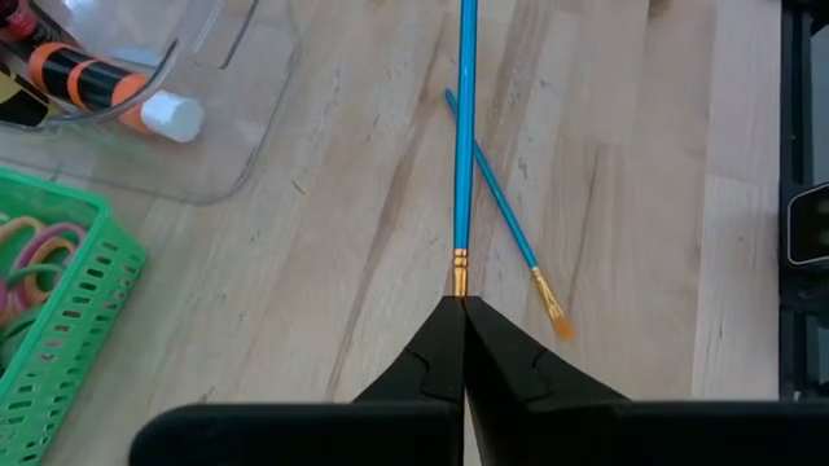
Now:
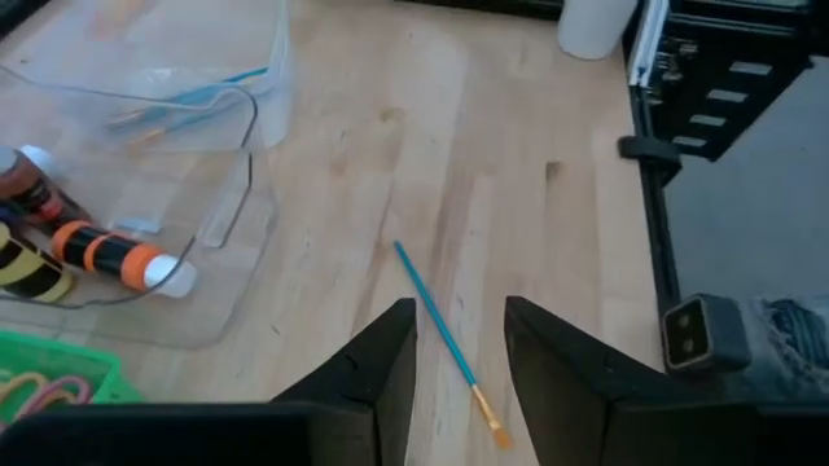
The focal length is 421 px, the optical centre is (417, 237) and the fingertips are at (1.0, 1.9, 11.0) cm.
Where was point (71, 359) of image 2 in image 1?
[69, 204]
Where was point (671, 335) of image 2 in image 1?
[796, 227]
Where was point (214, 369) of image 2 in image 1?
[227, 229]
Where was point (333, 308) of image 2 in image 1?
[367, 166]
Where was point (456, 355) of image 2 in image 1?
[515, 232]
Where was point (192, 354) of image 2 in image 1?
[201, 209]
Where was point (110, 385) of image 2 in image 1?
[101, 231]
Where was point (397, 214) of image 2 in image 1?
[449, 57]
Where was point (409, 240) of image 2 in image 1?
[464, 89]
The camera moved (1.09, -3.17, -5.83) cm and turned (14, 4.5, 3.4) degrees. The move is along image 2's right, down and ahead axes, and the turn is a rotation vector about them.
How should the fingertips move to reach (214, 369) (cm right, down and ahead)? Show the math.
In image 1: (227, 229)
Lens distortion: small
Corrected for the turn = (227, 229) rotated by (-14, -4.5, -3.4) degrees = (182, 349)
Parallax in x = 182 - 214 = -32 px
Pixels from centre = 182 - 417 = -235 px
Depth = (focal length × move right - pixels from centre × move ahead) / parallax = (421 × 1.09 - (-235) × (-5.83)) / (-32) = (458.89 - 1370.05) / (-32) = -911.16 / (-32) = 28.5 cm
Right of the camera ≈ -13.9 cm
Down from the camera ≈ 9.0 cm
From the fingertips = (right, down, depth) - fingertips = (-13.9, 9.0, 28.5) - (1.0, 1.9, 11.0) = (-14.9, 7.1, 17.5) cm
Between the fingers? no
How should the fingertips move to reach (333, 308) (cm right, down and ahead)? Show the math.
In image 1: (367, 166)
Lens distortion: small
Corrected for the turn = (367, 166) rotated by (-14, -4.5, -3.4) degrees = (333, 273)
Parallax in y = 273 - 308 = -35 px
Pixels from centre = 273 - 237 = 36 px
Depth = (focal length × move down - pixels from centre × move ahead) / parallax = (421 × (-3.17) - 36 × (-5.83)) / (-35) = (-1334.57 - (-209.88)) / (-35) = -1124.69 / (-35) = 32.1 cm
Right of the camera = (x - centre x) × depth / focal length = (333 - 417) × 32.1 / 421 = -6.4 cm
Down from the camera = (y - centre y) × depth / focal length = (308 - 237) × 32.1 / 421 = 5.4 cm
From the fingertips = (right, down, depth) - fingertips = (-6.4, 5.4, 32.1) - (1.0, 1.9, 11.0) = (-7.4, 3.5, 21.1) cm
Between the fingers? no
